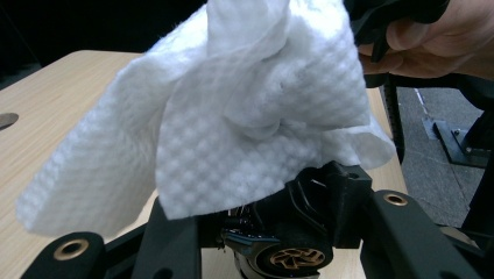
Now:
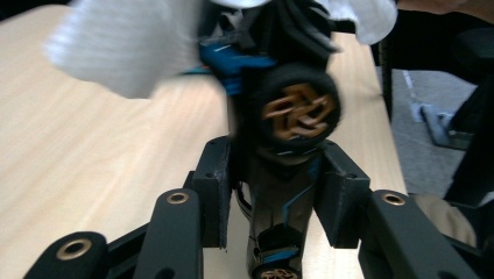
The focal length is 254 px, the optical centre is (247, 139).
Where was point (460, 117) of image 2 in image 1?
[475, 134]
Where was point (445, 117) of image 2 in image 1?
[460, 134]
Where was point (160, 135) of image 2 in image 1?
hidden
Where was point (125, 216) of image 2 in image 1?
hidden
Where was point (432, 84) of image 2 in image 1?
[444, 99]
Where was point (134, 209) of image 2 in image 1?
hidden
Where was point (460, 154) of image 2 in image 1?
[479, 171]
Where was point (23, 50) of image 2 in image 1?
[58, 98]
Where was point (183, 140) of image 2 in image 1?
hidden
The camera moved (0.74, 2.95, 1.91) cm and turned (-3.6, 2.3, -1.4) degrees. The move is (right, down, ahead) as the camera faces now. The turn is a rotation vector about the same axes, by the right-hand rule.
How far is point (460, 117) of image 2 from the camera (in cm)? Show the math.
Match in image 1: (475, 134)
Lens distortion: small
Without the rotation = (475, 134) rotated by (3.6, -2.3, 1.4) degrees = (458, 124)
Parallax in y = 124 - 117 = 7 px, too small to triangulate
Depth ≈ 115.1 cm
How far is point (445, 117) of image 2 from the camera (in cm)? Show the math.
Match in image 1: (460, 134)
Lens distortion: small
Without the rotation = (460, 134) rotated by (3.6, -2.3, 1.4) degrees = (444, 123)
Parallax in y = 123 - 117 = 6 px, too small to triangulate
Depth ≈ 125.3 cm
